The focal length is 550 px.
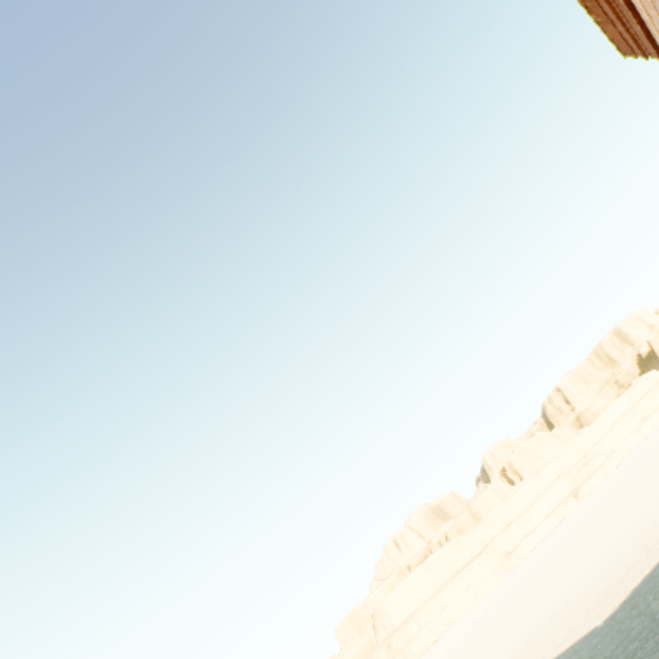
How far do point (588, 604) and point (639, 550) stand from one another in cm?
325

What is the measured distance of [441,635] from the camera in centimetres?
7179

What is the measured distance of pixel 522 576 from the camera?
6021 centimetres

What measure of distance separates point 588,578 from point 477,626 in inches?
1295

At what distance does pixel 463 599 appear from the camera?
3012 inches

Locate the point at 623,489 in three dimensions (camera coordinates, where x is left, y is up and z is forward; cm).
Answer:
(-2832, -1528, 4947)

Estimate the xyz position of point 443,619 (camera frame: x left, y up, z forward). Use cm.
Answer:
(-1619, -3948, 7438)

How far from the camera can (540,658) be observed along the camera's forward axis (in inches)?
849

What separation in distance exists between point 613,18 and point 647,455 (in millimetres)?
66438

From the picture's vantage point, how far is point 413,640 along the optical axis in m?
72.6

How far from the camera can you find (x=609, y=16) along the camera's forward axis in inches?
204

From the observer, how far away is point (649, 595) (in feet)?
53.3

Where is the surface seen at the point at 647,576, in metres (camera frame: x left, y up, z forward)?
(-11.31, -8.69, 18.18)

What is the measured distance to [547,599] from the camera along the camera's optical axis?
32.7m

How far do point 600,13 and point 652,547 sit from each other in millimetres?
22647

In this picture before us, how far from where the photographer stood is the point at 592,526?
45569 mm
